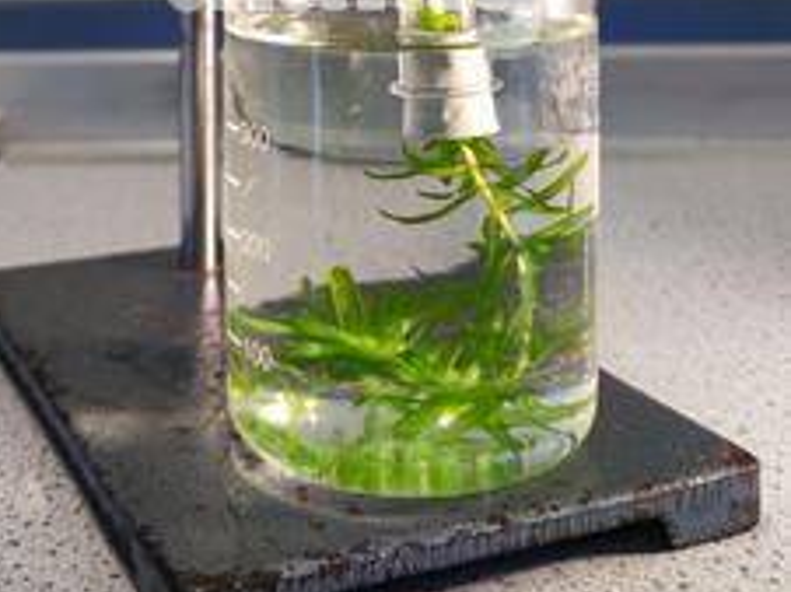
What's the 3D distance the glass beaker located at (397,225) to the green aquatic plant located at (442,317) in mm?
20 mm.
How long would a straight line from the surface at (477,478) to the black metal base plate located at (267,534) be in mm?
39 mm.
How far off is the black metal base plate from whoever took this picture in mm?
424 mm.
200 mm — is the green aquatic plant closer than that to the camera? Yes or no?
No.
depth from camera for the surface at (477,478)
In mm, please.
436 mm.
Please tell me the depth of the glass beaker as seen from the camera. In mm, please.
453 mm.
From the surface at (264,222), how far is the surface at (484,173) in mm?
47 mm.
